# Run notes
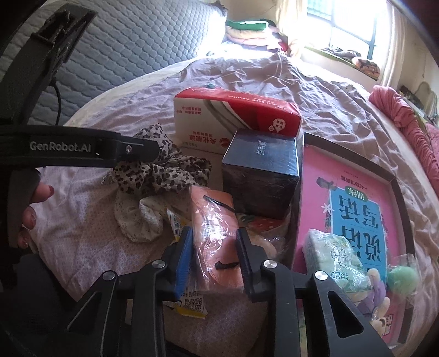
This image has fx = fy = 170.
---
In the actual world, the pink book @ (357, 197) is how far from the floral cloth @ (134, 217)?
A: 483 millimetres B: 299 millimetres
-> B
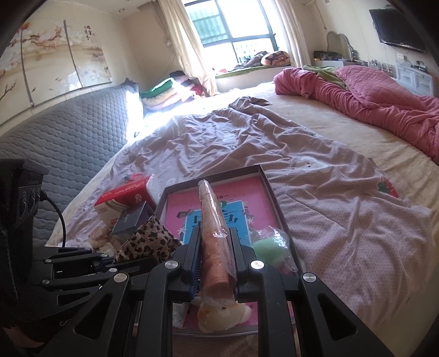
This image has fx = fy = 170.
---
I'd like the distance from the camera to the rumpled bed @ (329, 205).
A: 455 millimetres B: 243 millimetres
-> B
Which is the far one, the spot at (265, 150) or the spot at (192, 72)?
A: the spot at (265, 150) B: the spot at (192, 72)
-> B
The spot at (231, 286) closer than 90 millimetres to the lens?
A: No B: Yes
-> B
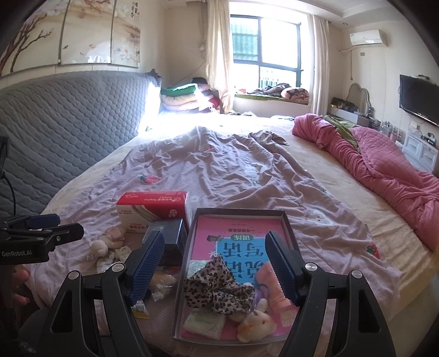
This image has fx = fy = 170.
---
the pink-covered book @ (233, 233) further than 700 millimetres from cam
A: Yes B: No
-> B
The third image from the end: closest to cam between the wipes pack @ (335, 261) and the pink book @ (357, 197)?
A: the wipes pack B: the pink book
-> A
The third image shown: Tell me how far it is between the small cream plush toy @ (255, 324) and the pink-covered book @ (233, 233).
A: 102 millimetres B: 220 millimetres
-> B
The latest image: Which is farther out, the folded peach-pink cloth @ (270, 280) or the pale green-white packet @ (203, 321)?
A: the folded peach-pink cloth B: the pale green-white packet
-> A
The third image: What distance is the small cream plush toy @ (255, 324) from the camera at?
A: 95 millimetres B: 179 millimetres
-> B
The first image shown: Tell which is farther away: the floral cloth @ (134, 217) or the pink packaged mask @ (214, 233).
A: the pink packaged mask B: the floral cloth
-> B
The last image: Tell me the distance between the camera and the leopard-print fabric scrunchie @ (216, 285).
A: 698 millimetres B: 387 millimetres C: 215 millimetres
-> C
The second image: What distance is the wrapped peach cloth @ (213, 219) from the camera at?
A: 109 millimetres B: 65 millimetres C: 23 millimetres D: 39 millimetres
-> A
